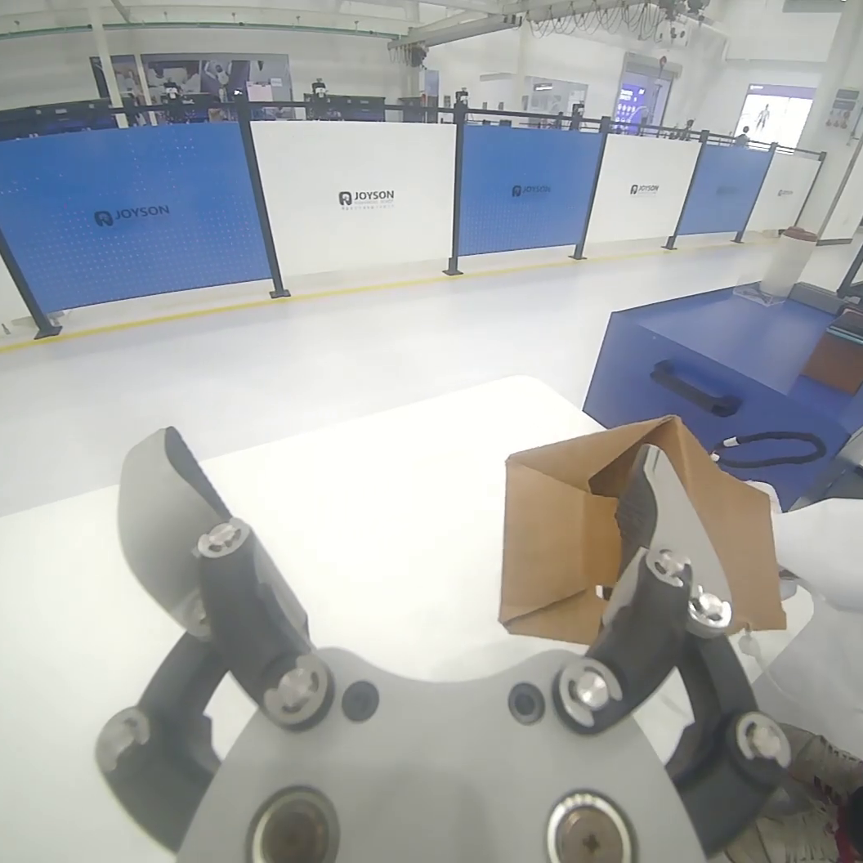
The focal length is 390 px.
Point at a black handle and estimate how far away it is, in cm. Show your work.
Position in the image: (724, 405)
Edge pixels: (654, 367), (736, 411)
Apparent span = √((736 - 654)² + (411 - 367)²) = 93 px
Actual span ≈ 14.0 cm
Distance from the camera = focal length · actual span / apparent span = 390 · 14.0 / 93 = 58.7 cm
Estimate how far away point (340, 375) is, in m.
2.12
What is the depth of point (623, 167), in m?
3.51
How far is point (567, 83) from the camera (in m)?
4.45
